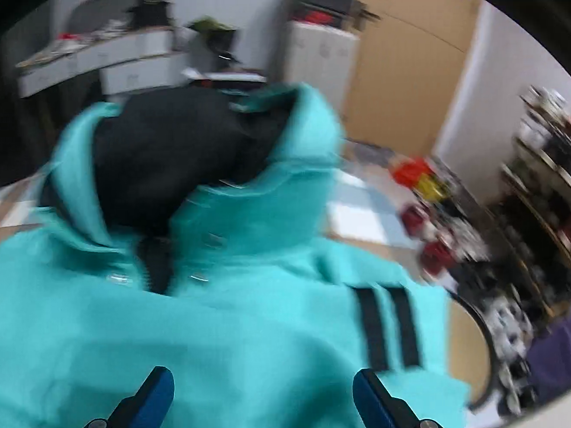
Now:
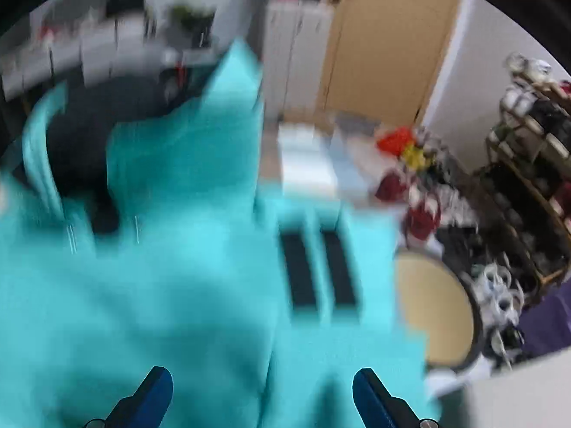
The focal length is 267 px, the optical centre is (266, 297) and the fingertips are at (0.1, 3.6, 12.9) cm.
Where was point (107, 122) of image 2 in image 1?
[162, 154]
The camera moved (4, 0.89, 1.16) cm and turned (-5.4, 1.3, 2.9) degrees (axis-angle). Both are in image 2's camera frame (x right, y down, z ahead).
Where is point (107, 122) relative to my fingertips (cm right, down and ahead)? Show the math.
Same point in image 1: (162, 154)
Lens distortion: too large to triangulate
Depth by eye: about 14.1 cm
Right of the camera: about -11.9 cm
Down from the camera: about -13.1 cm
Offset = (right, down, depth) - fingertips = (-11.9, -13.1, 14.1) - (0.1, 3.6, 12.9) = (-12.0, -16.7, 1.2) cm
Between the fingers? no
